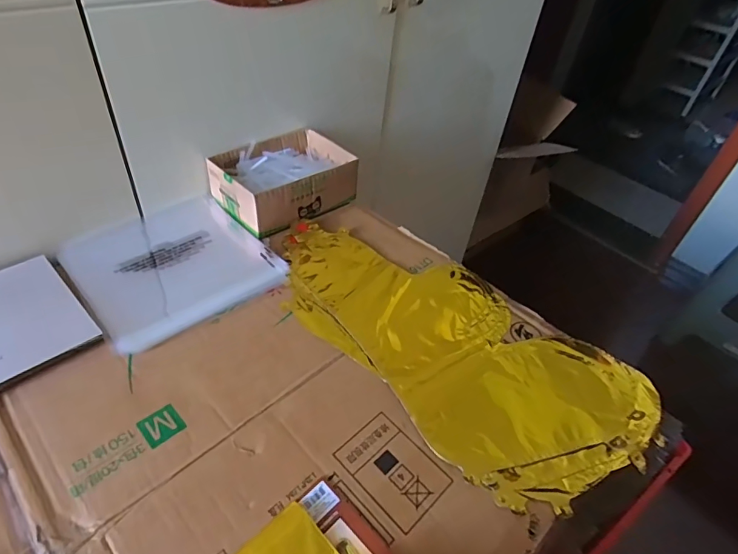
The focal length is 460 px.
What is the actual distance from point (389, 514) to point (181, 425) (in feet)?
0.664

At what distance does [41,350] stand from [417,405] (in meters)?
0.382

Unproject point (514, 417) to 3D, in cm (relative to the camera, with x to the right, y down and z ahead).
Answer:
(14.7, 14.3, 46.7)

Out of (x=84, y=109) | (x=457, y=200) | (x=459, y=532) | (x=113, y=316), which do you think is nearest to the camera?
(x=459, y=532)

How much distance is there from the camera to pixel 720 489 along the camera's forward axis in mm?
1616

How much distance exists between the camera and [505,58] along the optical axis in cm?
116.9

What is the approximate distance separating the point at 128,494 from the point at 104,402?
0.327ft

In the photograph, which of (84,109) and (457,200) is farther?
(457,200)

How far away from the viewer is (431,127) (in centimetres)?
147.7

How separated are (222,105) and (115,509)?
0.528 metres

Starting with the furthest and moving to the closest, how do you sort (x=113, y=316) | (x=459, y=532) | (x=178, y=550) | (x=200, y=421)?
(x=113, y=316)
(x=200, y=421)
(x=459, y=532)
(x=178, y=550)

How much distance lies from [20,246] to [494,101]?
1.106 m

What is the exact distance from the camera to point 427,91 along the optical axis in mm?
1434

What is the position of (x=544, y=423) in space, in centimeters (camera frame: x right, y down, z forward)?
(17.6, 14.7, 46.3)

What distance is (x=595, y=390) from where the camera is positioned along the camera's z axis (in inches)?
19.51

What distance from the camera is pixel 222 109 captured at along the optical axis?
2.177 ft

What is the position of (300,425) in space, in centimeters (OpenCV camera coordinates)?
(-6.4, 14.0, 42.8)

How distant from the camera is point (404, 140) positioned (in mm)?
1559

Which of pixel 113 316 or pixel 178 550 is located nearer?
pixel 178 550

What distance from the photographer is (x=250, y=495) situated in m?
0.380

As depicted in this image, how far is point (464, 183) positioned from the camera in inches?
56.31

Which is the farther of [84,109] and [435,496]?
[84,109]

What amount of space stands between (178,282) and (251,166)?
22.2 centimetres
